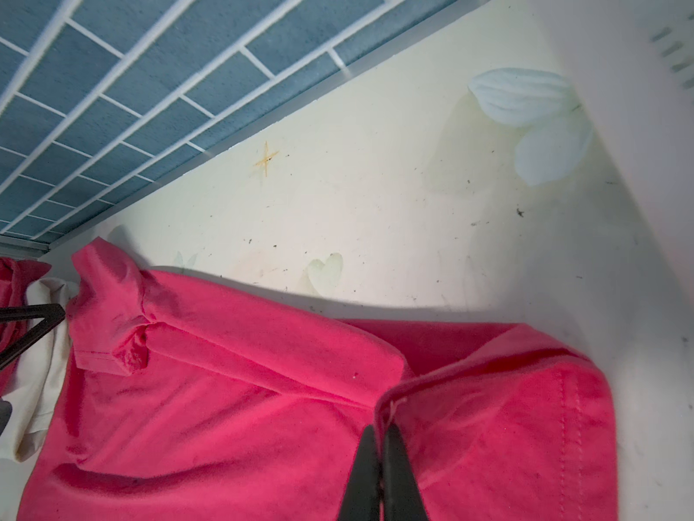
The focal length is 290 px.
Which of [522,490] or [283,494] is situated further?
[283,494]

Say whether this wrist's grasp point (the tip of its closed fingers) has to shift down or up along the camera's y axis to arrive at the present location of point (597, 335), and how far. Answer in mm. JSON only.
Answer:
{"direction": "up", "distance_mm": 21}

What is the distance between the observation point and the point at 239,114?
340mm

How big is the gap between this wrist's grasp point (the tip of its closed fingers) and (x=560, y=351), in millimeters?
98

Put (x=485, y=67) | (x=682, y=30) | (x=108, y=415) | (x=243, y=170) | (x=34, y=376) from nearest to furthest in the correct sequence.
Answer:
(x=682, y=30)
(x=485, y=67)
(x=243, y=170)
(x=108, y=415)
(x=34, y=376)

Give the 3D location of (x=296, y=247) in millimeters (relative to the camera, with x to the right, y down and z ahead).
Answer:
(-40, -9, 246)

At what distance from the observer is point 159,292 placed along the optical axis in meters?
0.320

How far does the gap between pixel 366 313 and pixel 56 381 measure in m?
0.464

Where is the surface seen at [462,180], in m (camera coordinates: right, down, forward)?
(0.072, -0.046, 0.177)

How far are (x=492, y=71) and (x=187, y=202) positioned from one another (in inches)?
12.97

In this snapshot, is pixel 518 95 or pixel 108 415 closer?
pixel 518 95

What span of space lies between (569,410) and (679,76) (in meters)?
0.153

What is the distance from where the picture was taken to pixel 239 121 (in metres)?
0.348

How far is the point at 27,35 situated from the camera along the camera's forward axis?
0.265 meters

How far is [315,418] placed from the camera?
20.1 centimetres

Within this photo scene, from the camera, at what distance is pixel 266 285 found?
0.257 metres

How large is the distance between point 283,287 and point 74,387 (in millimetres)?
345

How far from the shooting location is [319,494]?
0.188 m

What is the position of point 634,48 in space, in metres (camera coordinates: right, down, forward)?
(0.142, -0.098, 0.134)

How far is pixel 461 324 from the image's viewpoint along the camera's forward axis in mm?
159

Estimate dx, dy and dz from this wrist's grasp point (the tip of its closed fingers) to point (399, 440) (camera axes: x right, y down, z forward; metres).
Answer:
(0.006, -0.006, -0.011)

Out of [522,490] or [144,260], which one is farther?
[144,260]

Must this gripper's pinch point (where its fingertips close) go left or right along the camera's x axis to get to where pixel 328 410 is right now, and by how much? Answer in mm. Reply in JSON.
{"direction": "left", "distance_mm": 20}

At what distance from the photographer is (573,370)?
12.3 cm

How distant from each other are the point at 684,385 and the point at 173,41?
0.388 meters

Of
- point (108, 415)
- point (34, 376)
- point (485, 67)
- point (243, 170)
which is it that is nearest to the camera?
point (485, 67)

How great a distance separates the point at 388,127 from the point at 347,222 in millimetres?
72
